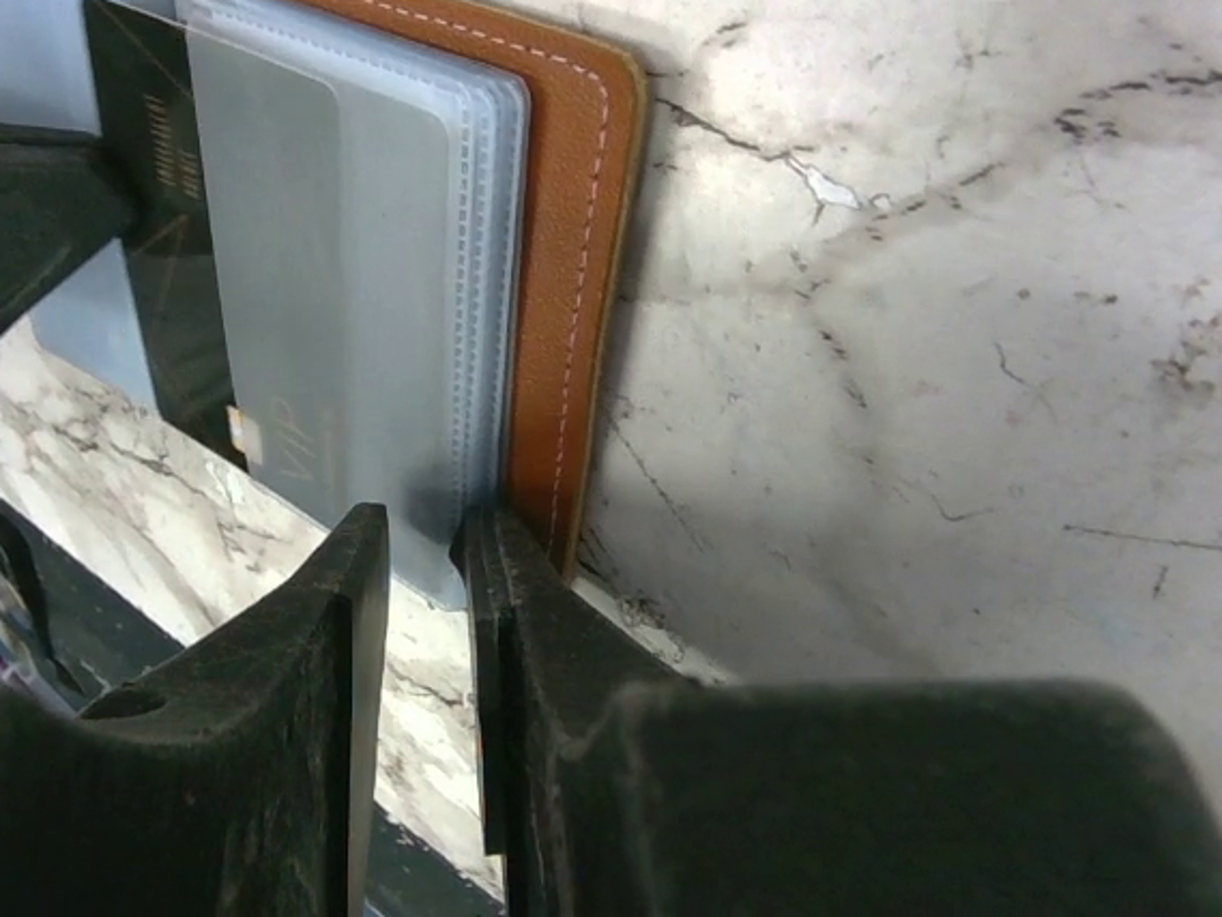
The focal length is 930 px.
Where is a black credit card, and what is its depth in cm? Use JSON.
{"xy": [136, 41], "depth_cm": 14.0}
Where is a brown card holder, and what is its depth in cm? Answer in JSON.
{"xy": [585, 78], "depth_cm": 10.3}
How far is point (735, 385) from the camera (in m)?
0.11
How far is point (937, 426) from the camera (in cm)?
9.7
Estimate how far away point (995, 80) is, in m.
0.08
